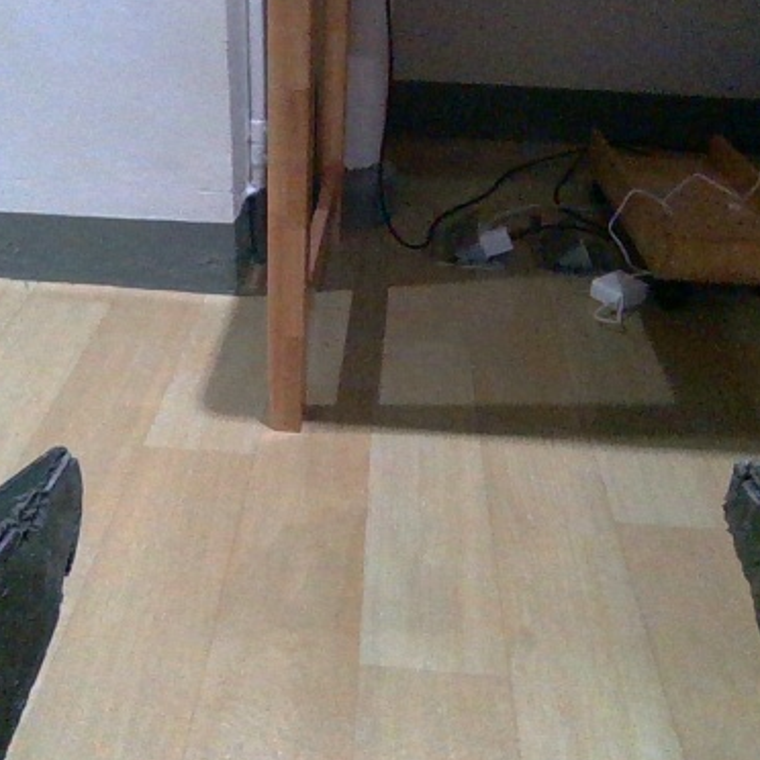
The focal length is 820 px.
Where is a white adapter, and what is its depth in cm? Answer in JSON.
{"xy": [613, 291], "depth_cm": 109.5}
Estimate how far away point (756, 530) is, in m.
0.093
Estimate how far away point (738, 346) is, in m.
1.035
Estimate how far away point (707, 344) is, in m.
1.038
